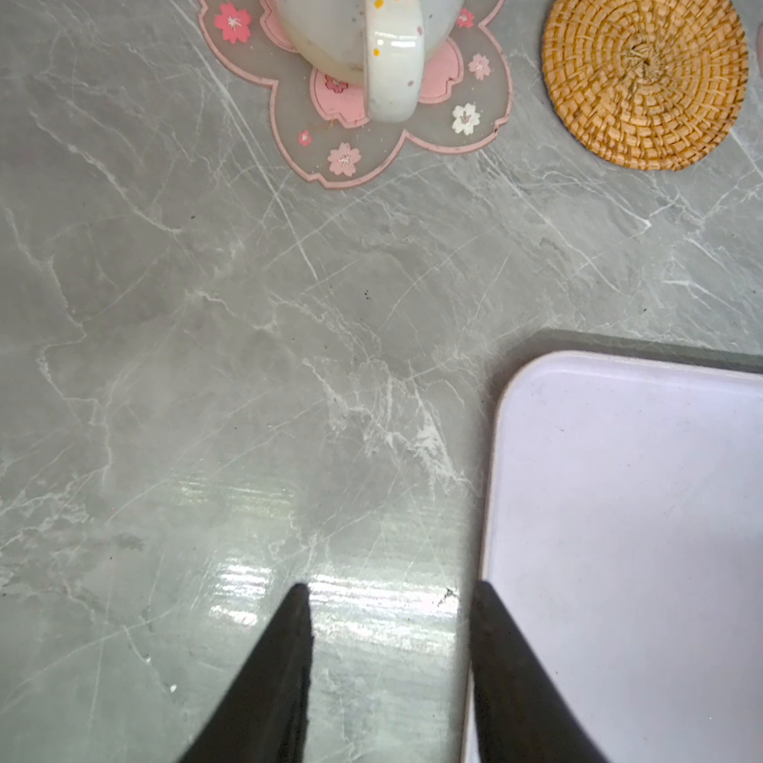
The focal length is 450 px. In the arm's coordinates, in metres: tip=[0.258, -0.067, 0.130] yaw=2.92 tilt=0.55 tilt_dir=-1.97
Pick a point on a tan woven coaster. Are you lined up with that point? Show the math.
Tan woven coaster: pixel (643, 36)
Going straight down, the gripper lands at: (367, 486)
Error right in the picture ≈ 0.141 m
Error up in the picture ≈ 0.208 m
Picture right, in the arm's axes = (cos(yaw), sin(yaw)) = (cos(2.92), sin(2.92)) = (-0.976, 0.220)
Picture up, in the arm's axes = (-sin(yaw), cos(yaw)) = (-0.220, -0.976)
Move = error right × picture right + error up × picture up = 0.141 × (-0.976, 0.220) + 0.208 × (-0.220, -0.976) = (-0.183, -0.172) m
Goal = tip + move = (0.258, -0.067) + (-0.183, -0.172) = (0.075, -0.239) m
Distance to move = √((-0.183)² + (-0.172)²) = 0.251 m
Lined up (within 0.02 m)? 0.251 ≥ 0.02, so no
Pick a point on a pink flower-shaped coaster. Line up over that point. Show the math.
Pink flower-shaped coaster: pixel (337, 148)
Going straight down, the gripper lands at: (367, 486)
Error right in the picture ≈ -0.014 m
Error up in the picture ≈ 0.151 m
Picture right, in the arm's axes = (cos(yaw), sin(yaw)) = (cos(2.92), sin(2.92)) = (-0.976, 0.220)
Picture up, in the arm's axes = (-sin(yaw), cos(yaw)) = (-0.220, -0.976)
Move = error right × picture right + error up × picture up = -0.014 × (-0.976, 0.220) + 0.151 × (-0.220, -0.976) = (-0.020, -0.150) m
Goal = tip + move = (0.258, -0.067) + (-0.020, -0.150) = (0.238, -0.217) m
Distance to move = √((-0.020)² + (-0.150)²) = 0.151 m
Lined up before the move (within 0.02 m)? 0.151 ≥ 0.02, so no
